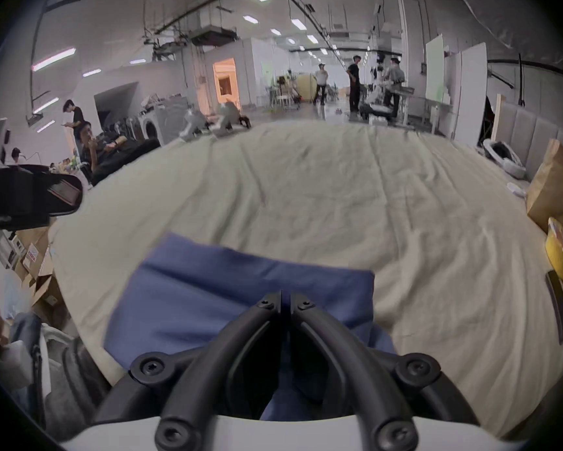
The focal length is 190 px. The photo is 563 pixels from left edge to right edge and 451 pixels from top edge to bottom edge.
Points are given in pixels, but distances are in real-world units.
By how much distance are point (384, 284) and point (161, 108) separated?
9.115 feet

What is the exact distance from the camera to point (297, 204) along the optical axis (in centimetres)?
29.4

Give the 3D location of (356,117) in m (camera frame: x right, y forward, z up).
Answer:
(1.738, 3.605, 2.506)

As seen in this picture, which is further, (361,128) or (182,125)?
(182,125)

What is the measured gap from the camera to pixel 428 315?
13.4 centimetres

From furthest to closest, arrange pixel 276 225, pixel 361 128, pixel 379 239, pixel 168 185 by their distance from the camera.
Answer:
pixel 361 128 > pixel 168 185 > pixel 276 225 > pixel 379 239

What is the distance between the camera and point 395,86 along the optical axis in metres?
2.56

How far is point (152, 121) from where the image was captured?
180.8 centimetres

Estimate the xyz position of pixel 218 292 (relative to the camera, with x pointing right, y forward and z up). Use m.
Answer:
(-0.055, 0.151, -0.059)

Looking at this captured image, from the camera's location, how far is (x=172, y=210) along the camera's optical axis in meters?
0.32

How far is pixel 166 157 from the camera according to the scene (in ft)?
2.15

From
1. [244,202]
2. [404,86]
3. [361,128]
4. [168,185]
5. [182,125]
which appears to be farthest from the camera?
[404,86]

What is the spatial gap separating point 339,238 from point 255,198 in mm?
161

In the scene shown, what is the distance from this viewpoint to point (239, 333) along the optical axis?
66mm

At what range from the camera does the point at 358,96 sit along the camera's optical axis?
145.61 inches

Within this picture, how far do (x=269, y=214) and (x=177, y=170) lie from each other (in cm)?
39.0

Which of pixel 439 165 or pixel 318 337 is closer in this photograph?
pixel 318 337

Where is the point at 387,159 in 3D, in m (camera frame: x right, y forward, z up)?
(0.281, 0.420, 0.172)

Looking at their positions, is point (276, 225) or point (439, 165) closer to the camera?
point (276, 225)

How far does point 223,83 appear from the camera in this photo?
5.69 m

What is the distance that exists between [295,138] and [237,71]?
24.186ft

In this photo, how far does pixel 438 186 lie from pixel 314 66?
712.6cm

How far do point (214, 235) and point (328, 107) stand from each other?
19.920 ft
